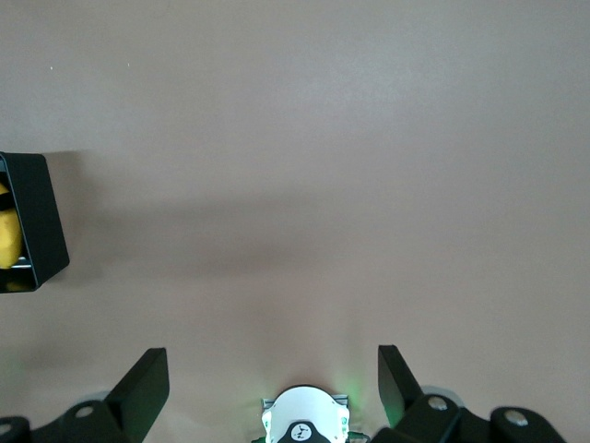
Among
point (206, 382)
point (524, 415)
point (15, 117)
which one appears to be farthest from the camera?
point (206, 382)

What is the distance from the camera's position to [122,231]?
27.23 inches

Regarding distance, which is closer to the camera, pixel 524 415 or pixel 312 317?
pixel 524 415

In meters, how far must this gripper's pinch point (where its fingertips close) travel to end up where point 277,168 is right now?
0.509

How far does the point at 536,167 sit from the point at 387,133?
0.271 m

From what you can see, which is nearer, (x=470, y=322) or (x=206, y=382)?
(x=470, y=322)

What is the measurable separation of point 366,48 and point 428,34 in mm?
102

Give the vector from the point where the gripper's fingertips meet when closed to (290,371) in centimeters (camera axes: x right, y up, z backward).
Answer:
(-0.3, -25.5, -59.2)

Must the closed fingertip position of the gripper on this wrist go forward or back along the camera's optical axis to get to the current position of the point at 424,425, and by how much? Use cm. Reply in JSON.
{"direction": "back", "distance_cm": 6.9}

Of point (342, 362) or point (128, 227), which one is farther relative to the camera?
point (342, 362)

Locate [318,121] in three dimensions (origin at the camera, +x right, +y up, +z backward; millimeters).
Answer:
(37, 177, -623)

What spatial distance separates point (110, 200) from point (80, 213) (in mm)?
68

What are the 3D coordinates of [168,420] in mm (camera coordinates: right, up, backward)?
(-293, -448, -803)

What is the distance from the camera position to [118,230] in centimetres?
69.1

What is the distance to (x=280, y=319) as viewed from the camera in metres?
0.725

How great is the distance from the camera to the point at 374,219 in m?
0.663

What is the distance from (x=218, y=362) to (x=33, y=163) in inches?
20.28

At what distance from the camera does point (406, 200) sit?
65.1cm

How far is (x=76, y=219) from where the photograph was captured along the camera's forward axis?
0.689m

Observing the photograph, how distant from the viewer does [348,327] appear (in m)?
0.722

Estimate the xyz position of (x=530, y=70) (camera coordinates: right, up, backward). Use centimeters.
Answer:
(38.7, 25.3, -58.6)

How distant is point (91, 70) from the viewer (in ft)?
2.026

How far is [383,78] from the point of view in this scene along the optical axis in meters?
0.600

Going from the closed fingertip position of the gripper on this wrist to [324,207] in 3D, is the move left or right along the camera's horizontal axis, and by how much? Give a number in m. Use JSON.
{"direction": "right", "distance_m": 0.060}

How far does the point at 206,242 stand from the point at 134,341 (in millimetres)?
283

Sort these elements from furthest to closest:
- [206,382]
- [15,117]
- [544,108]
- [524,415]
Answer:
[206,382] → [15,117] → [544,108] → [524,415]

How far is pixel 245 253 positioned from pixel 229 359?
9.57 inches
